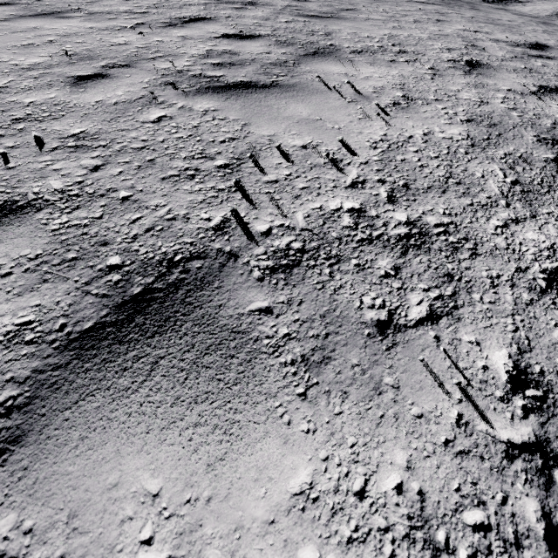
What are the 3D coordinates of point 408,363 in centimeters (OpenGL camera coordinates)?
(50, -32, -107)

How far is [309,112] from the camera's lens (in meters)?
2.42

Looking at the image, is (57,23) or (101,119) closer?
(101,119)

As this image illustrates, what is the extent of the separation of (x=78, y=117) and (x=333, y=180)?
6.54 ft

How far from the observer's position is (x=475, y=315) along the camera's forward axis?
4.00ft

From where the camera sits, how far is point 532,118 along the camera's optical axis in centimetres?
272

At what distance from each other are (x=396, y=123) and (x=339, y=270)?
1823mm

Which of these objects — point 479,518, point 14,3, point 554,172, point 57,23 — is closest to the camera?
point 479,518

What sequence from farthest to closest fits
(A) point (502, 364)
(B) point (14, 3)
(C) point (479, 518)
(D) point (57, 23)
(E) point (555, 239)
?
(B) point (14, 3) → (D) point (57, 23) → (E) point (555, 239) → (A) point (502, 364) → (C) point (479, 518)

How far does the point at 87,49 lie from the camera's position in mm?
3152

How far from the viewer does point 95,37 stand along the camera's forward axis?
348 centimetres

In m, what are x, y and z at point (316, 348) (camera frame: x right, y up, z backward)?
(0.15, -0.27, -1.08)

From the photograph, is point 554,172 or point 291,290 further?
point 554,172

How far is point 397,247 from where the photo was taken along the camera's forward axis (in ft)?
4.78

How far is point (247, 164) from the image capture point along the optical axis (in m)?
1.86

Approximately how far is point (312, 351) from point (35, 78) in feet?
11.4

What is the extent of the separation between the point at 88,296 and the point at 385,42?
5.50 meters

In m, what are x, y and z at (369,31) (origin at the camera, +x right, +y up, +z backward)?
(1.52, 4.17, -4.70)

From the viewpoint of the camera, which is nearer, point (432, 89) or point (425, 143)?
point (425, 143)

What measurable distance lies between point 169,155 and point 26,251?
1.00 m

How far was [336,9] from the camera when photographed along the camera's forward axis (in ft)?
20.4

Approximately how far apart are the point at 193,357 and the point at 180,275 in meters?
0.40

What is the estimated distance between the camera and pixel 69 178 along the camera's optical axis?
165cm
